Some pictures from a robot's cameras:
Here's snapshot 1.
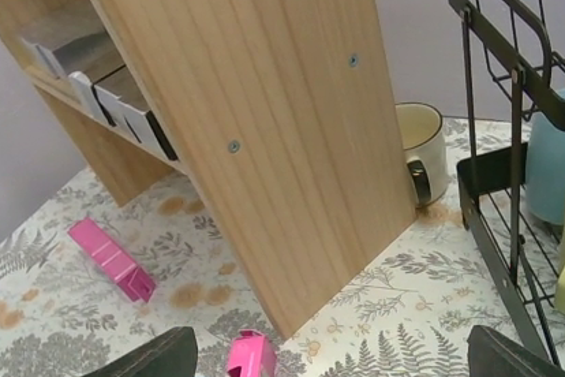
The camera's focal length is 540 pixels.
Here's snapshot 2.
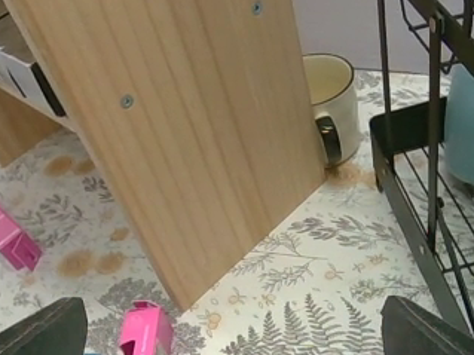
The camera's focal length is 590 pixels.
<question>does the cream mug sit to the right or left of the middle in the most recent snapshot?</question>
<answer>right</answer>
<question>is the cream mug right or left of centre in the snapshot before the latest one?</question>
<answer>right</answer>
